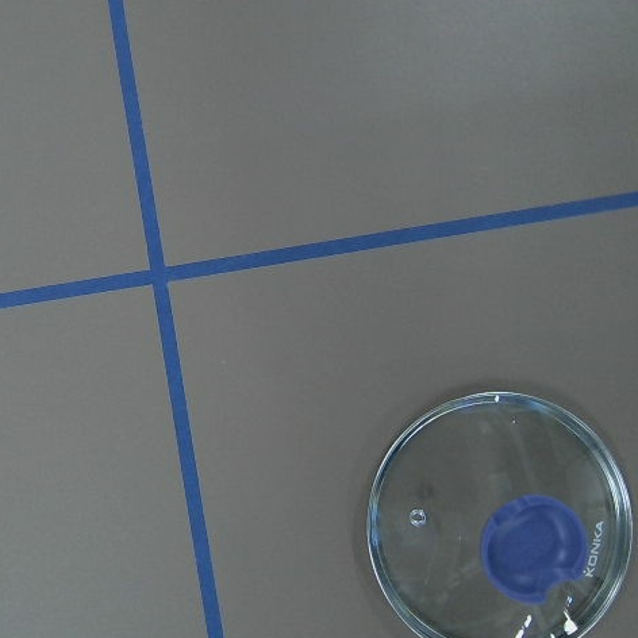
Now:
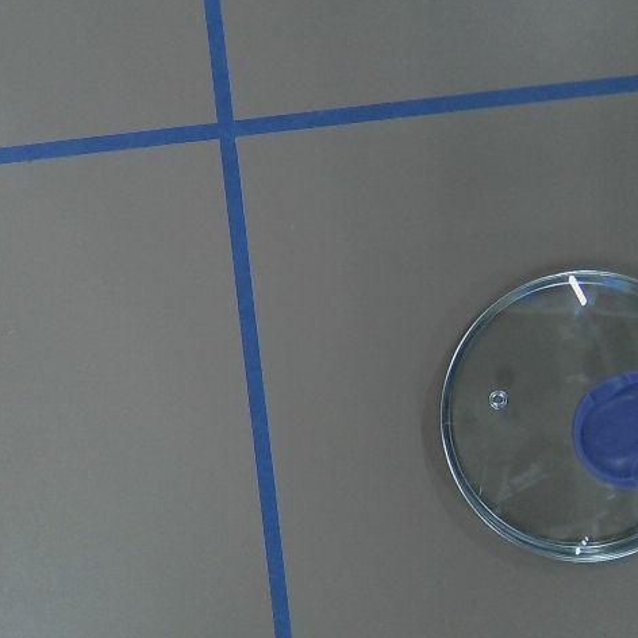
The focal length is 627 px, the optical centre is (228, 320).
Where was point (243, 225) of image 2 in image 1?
[178, 362]
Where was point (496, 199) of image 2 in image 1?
[407, 328]
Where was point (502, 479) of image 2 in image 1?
[429, 589]
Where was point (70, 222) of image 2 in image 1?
[17, 367]
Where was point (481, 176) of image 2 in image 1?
[393, 308]
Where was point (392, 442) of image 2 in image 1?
[326, 559]
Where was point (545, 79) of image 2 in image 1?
[444, 217]
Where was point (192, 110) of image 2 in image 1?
[126, 259]
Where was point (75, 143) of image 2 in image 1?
[19, 294]
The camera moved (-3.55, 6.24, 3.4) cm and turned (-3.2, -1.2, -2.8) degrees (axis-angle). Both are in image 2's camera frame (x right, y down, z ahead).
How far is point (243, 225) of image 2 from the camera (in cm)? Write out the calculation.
In image 1: (178, 362)
Lens distortion: small
Without the rotation = (178, 362) rotated by (3.2, 1.2, 2.8) degrees = (190, 325)
Parallax in y = 325 - 225 = 100 px
Pixels from centre = 325 - 320 = 5 px
Depth = (focal length * move down - pixels from centre * move ahead) / parallax = (627 * 6.24 - 5 * 3.4) / 100 = (3912.48 - 17) / 100 = 3895.48 / 100 = 39.0 cm
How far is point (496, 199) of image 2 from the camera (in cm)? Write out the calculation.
In image 1: (407, 328)
Lens distortion: small
Without the rotation = (407, 328) rotated by (3.2, 1.2, 2.8) degrees = (422, 302)
Parallax in y = 302 - 199 = 103 px
Pixels from centre = 302 - 320 = -18 px
Depth = (focal length * move down - pixels from centre * move ahead) / parallax = (627 * 6.24 - (-18) * 3.4) / 103 = (3912.48 - (-61.2)) / 103 = 3973.68 / 103 = 38.6 cm
